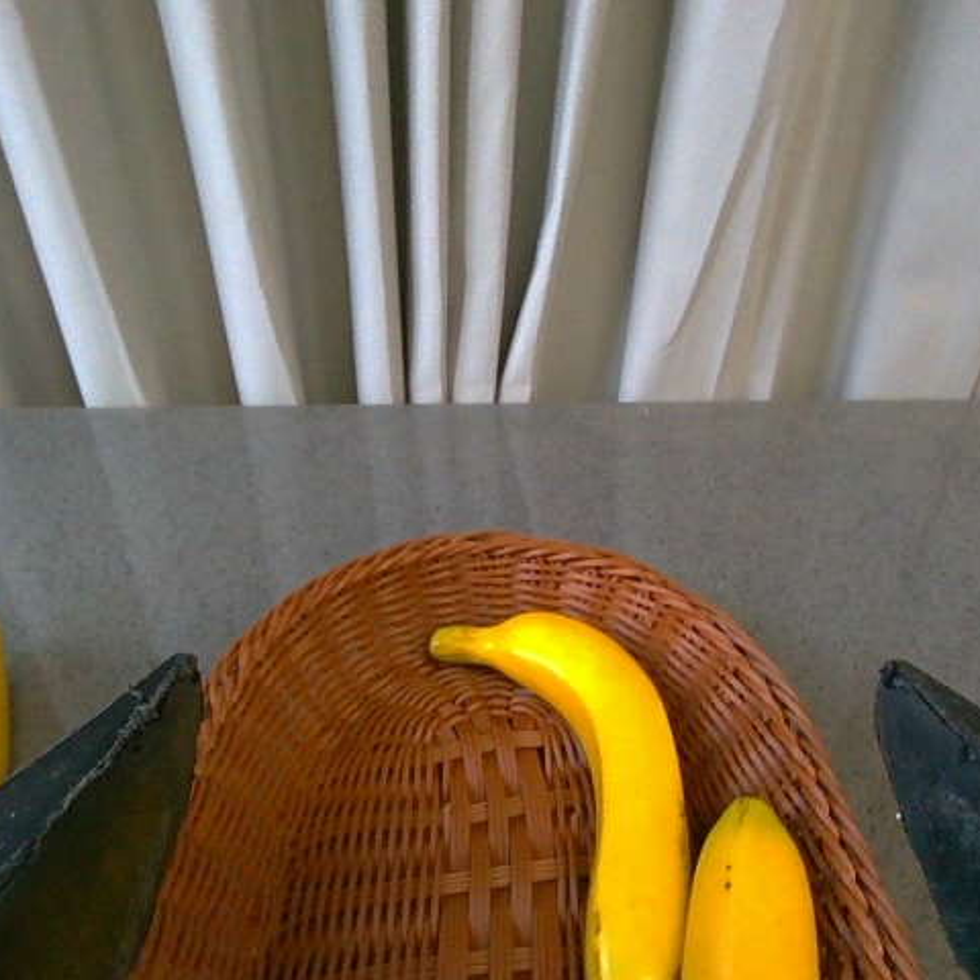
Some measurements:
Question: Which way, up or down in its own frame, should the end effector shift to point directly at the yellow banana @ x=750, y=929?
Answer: down

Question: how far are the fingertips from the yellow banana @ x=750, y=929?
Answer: 7.0 inches

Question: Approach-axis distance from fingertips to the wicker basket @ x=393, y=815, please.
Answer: 5.6 inches

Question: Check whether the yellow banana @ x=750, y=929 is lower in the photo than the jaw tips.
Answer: yes

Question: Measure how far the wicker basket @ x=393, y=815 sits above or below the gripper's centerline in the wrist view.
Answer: down by 8.0 inches

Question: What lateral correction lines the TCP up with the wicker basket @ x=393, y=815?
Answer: left by 1.6 inches

